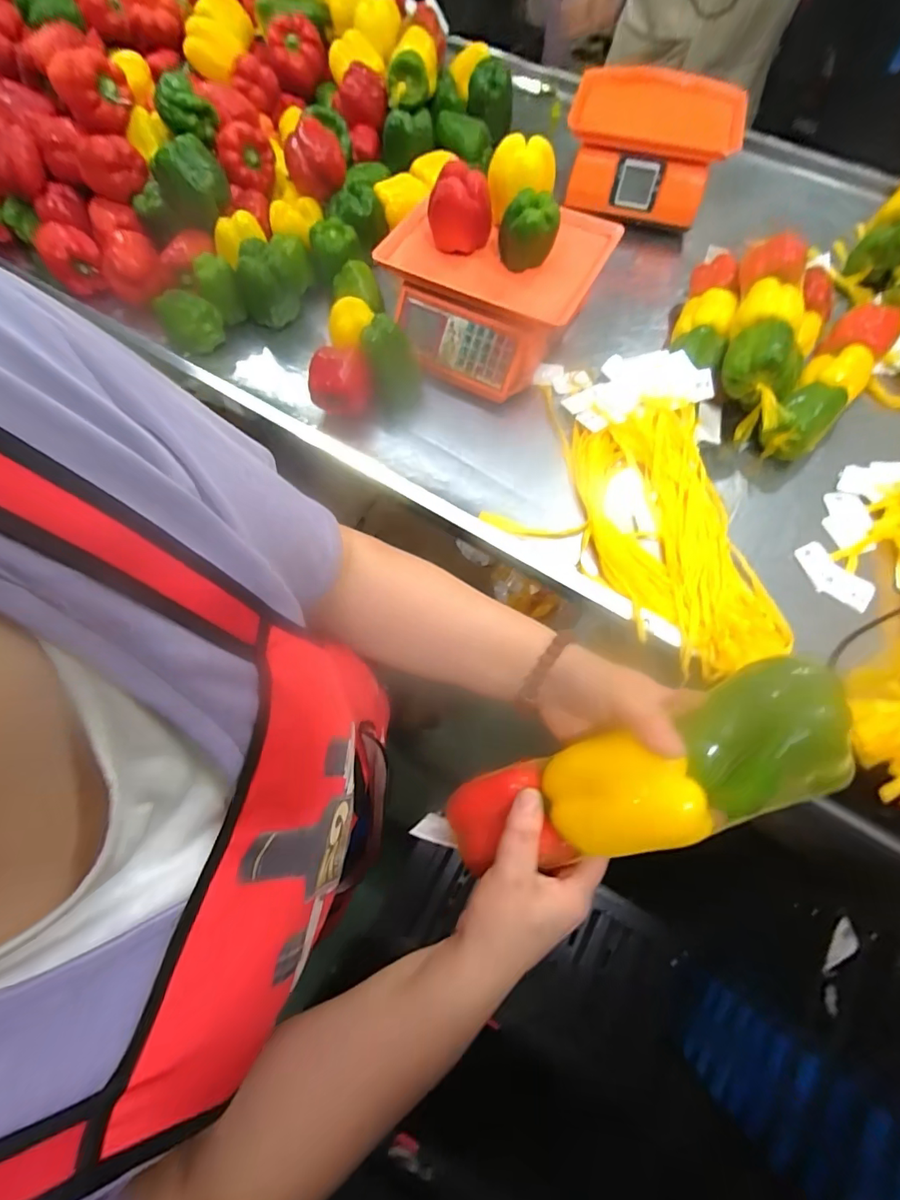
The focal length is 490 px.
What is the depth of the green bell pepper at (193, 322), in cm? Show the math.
Endpoints: (156, 320), (224, 320)
True size ≈ 10.6 cm
Apparent size = 224 - 156 = 68 px
Distance = focal length × true size / apparent size = 490 × 10.6 / 68 = 76.4 cm
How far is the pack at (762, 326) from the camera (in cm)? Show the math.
Endpoints: (786, 233), (746, 441)
True size ≈ 30.3 cm
Apparent size = √((786 - 746)² + (441 - 233)²) = 212 px
Distance = focal length × true size / apparent size = 490 × 30.3 / 212 = 70.0 cm
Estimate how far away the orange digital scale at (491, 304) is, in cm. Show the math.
Endpoints: (372, 253), (613, 253)
True size ≈ 36.4 cm
Apparent size = 613 - 372 = 241 px
Distance = focal length × true size / apparent size = 490 × 36.4 / 241 = 74.0 cm
